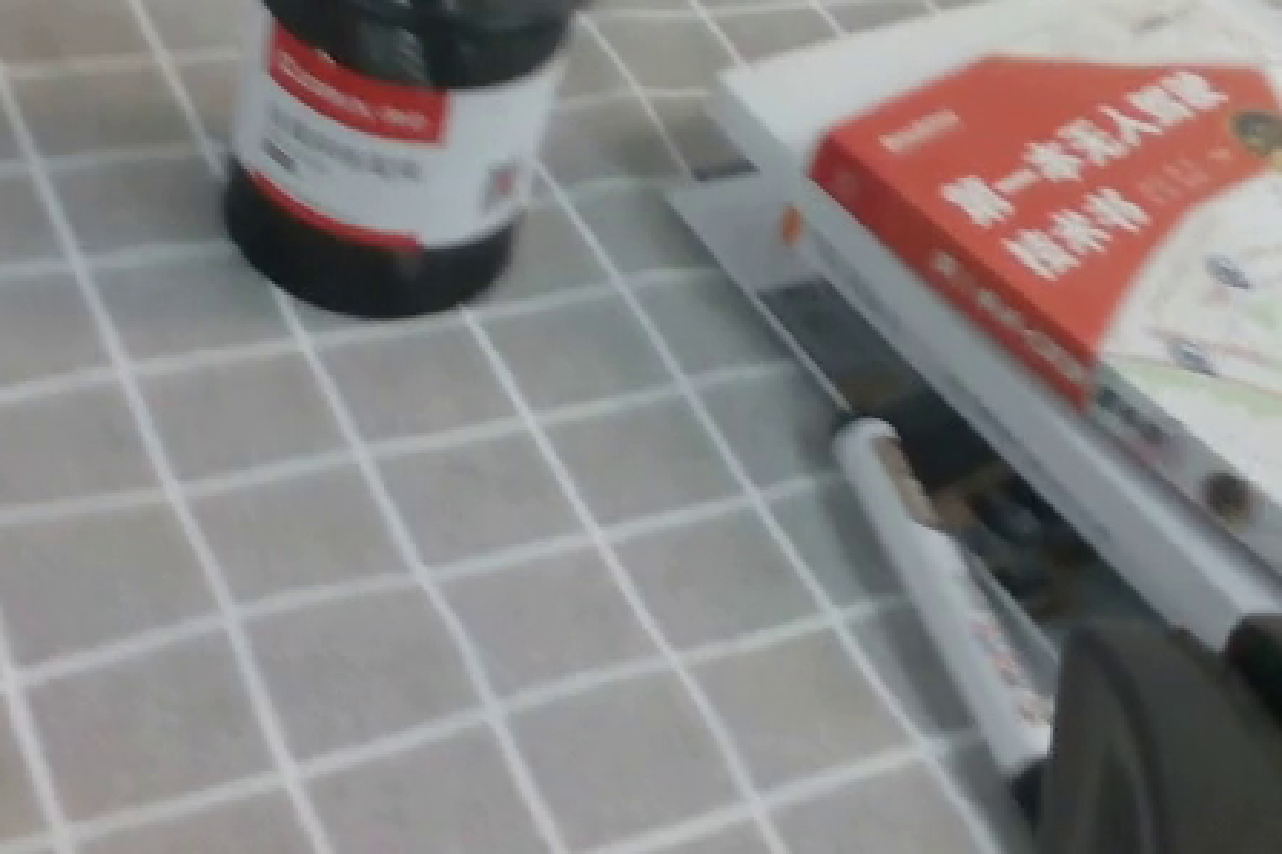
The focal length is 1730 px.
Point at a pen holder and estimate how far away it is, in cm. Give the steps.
Pixel: (391, 118)
Edges: (250, 16), (550, 113)
Size in pixels = √((550 - 250)² + (113 - 16)²) = 315 px
Physical size ≈ 7.9 cm
Depth = focal length · physical size / size in pixels = 1730 · 7.9 / 315 = 43.4 cm
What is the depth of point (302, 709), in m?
0.383
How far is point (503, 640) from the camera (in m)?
0.408
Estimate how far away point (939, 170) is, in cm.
47.6
